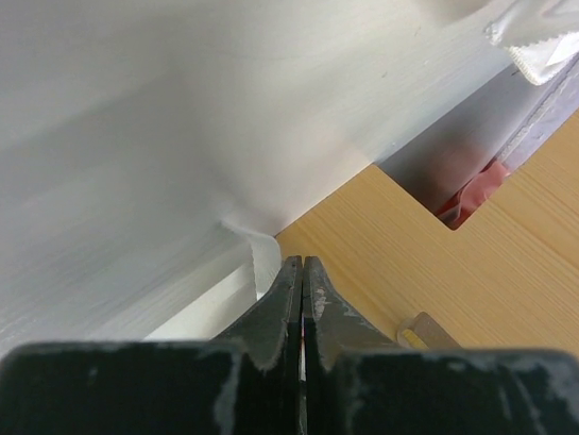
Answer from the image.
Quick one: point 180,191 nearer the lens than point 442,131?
yes

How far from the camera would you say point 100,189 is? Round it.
7cm

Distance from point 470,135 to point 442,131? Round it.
8cm

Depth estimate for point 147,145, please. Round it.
7cm

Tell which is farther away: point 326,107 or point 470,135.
point 470,135

